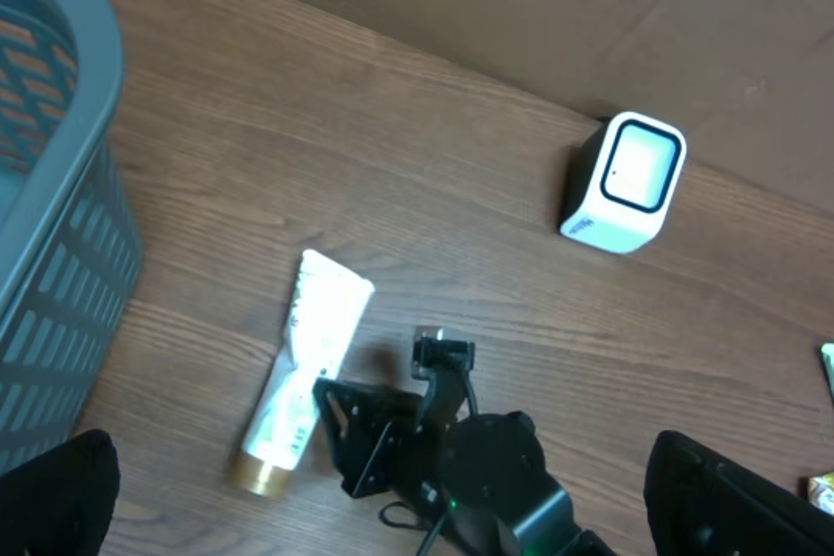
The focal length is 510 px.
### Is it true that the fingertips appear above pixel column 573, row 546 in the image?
yes

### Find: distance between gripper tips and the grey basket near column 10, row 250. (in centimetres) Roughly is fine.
18 cm

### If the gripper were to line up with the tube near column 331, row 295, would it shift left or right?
left

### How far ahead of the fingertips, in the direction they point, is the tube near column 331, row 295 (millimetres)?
342 mm

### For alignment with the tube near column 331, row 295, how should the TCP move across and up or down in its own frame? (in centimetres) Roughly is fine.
4 cm to the left, 14 cm down

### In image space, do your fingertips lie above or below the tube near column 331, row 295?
below

